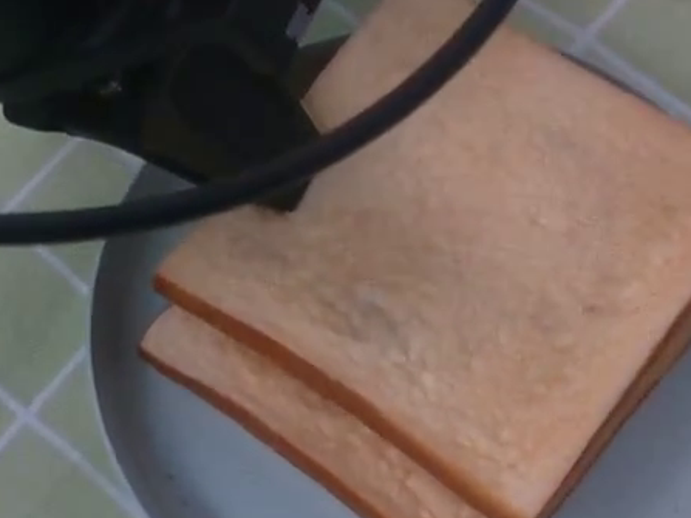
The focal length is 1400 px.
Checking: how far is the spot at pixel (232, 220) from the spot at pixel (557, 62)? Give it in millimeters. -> 98 mm
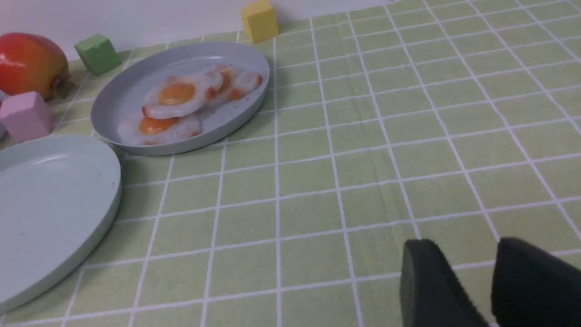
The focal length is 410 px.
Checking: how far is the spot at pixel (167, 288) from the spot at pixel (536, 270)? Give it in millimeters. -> 240 mm
